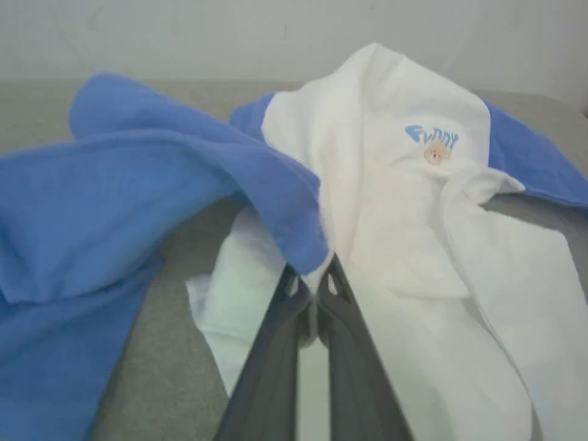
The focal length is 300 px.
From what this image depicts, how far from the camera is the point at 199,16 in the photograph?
13.98 inches

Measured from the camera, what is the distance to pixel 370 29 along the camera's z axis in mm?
408

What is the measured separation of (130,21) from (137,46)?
0.091 feet

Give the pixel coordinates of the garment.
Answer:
(424,244)

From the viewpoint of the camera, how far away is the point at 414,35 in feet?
1.402

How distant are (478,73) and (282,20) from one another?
1.228 feet

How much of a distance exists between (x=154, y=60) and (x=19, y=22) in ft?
0.432

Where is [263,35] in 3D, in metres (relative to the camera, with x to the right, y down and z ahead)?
(-0.039, -0.238, 0.386)

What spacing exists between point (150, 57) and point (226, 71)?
9.2 cm

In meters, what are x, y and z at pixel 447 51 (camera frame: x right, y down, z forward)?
(0.248, -0.276, 0.459)

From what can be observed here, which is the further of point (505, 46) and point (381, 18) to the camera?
point (505, 46)

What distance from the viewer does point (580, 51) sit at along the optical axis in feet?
1.687

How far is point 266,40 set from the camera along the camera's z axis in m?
0.393

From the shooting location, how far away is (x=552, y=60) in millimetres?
519

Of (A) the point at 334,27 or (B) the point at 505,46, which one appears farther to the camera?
(B) the point at 505,46

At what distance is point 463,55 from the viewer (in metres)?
0.471

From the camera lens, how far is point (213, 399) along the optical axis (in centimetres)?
14.8
